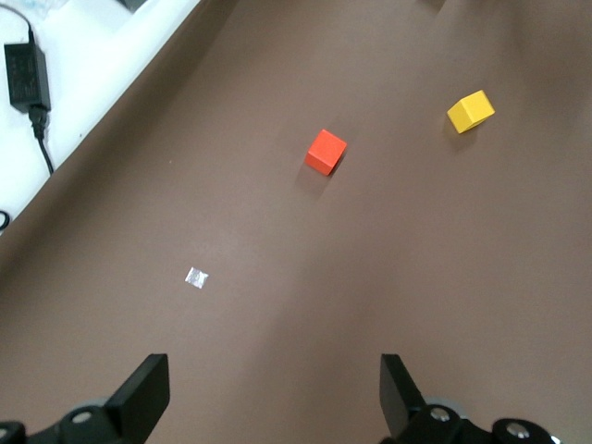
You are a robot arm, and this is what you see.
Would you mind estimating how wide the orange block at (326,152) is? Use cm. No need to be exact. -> about 5 centimeters
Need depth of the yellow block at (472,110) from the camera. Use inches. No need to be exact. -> about 25 inches
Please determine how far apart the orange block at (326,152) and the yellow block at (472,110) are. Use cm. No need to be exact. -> about 28 centimeters
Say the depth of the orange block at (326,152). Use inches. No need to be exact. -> about 23 inches
